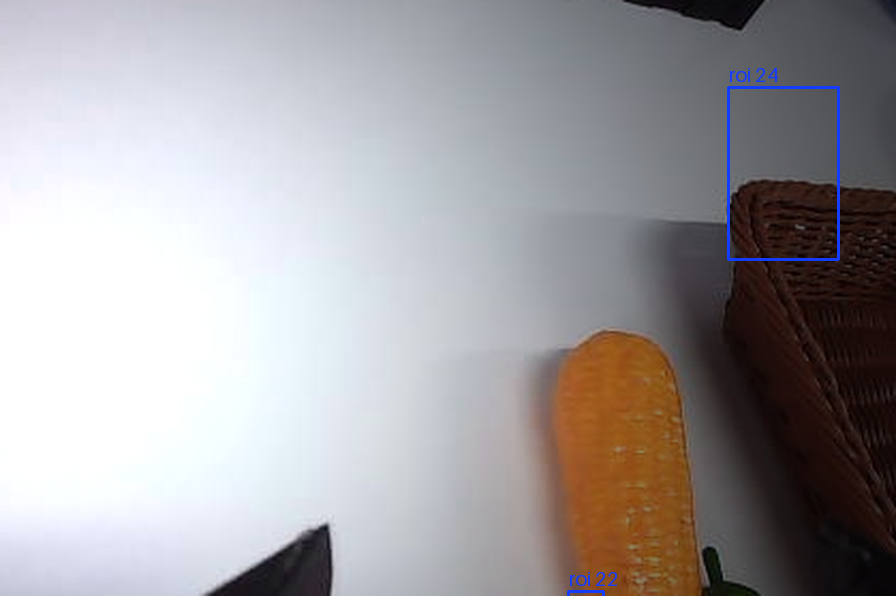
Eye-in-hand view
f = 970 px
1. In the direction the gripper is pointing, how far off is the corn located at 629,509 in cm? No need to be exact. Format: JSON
{"answer_cm": 17}
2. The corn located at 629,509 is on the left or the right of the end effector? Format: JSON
{"answer": "right"}
